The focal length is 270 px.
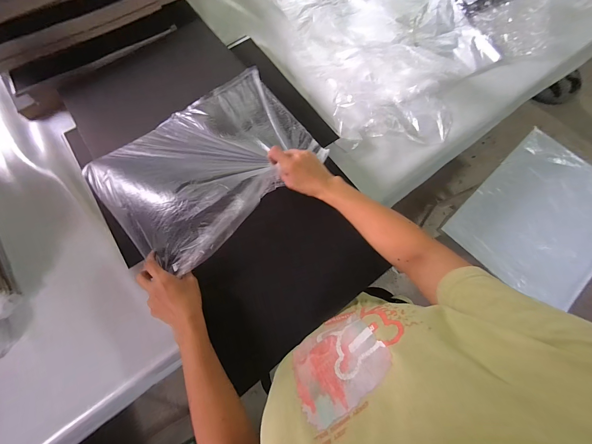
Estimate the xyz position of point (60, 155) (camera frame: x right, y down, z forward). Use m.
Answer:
(-0.549, -0.155, 0.641)

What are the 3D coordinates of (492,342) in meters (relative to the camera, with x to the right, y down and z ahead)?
(0.161, 0.099, 0.225)

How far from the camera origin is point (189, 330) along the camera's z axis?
1.313ft

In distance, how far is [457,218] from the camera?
80.8cm

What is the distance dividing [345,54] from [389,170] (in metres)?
0.335

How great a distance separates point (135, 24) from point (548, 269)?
122.3 centimetres

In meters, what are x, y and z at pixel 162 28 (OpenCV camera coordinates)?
(-0.330, -0.479, 0.678)

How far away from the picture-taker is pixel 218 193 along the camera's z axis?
1.475 feet

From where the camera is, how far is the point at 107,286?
0.533m

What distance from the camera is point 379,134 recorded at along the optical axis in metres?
0.617

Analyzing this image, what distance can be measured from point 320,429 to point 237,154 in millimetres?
443

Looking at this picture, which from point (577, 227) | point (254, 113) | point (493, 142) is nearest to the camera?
point (254, 113)

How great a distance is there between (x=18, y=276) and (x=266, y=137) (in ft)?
1.851

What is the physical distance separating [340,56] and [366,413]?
2.475ft

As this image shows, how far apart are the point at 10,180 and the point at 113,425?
1009 mm

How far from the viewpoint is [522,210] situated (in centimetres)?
82.9

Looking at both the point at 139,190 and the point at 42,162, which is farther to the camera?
the point at 42,162

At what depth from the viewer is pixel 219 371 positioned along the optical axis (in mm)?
399

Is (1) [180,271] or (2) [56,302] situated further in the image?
(2) [56,302]

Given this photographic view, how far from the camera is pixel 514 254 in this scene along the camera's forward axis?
2.550 feet

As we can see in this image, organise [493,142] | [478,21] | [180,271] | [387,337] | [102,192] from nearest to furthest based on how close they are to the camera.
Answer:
[387,337] → [180,271] → [102,192] → [478,21] → [493,142]

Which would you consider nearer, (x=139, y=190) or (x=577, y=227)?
(x=139, y=190)

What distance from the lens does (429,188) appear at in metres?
1.352
